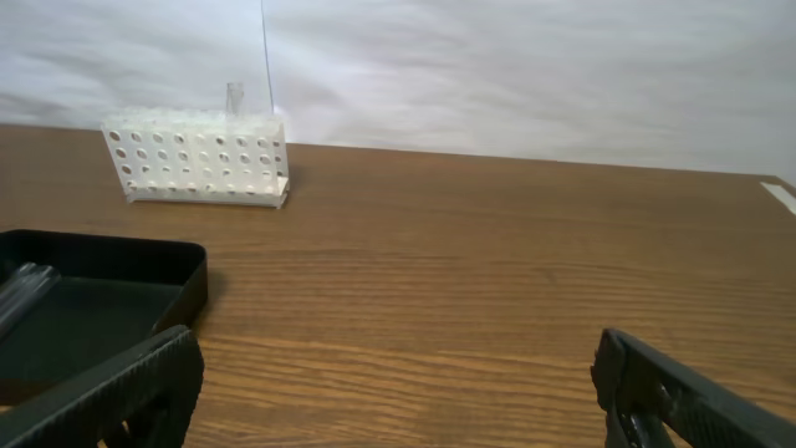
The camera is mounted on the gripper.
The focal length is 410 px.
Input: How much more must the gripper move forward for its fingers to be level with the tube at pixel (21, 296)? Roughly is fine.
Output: 18cm or so.
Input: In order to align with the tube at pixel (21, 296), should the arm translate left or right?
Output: I'd say left.
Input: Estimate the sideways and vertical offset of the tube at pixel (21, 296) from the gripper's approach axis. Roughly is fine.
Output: It's 31cm left and 13cm down.
